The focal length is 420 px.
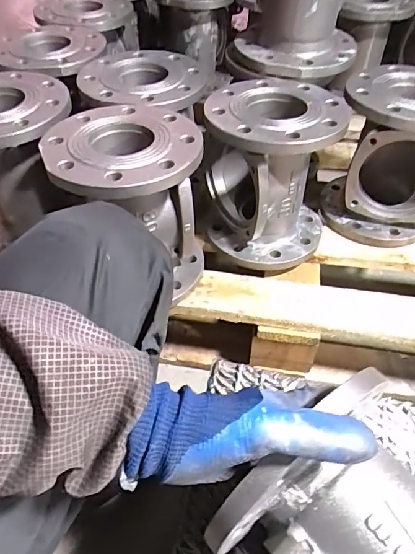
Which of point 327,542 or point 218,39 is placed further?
point 218,39

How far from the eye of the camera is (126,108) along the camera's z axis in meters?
0.573

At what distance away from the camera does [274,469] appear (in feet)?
0.890

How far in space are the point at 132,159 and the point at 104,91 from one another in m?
0.195

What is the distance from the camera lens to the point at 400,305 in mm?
621

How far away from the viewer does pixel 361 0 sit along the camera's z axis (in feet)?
2.831

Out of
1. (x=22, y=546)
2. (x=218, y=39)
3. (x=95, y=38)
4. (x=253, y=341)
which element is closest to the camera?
(x=22, y=546)

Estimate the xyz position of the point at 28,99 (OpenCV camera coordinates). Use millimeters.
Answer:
(-245, -242, 577)

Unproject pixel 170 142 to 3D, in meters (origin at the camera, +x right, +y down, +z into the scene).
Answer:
(-0.044, -0.162, 0.509)

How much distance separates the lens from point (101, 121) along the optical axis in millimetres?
547

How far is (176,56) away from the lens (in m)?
0.684

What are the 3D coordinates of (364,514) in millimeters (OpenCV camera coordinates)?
(105, 158, 283)

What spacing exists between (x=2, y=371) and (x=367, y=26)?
0.958 meters

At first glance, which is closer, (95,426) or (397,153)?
(95,426)

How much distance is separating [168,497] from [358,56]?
959 mm

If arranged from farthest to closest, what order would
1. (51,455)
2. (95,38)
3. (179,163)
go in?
(95,38) > (179,163) > (51,455)

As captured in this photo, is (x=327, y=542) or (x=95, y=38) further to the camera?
(x=95, y=38)

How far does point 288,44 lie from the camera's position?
0.635 m

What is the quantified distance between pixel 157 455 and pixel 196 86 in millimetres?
530

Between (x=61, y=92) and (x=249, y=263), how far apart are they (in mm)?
372

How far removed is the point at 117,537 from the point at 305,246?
50.2cm

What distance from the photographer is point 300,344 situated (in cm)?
63.1

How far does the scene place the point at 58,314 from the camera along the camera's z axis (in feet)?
0.870
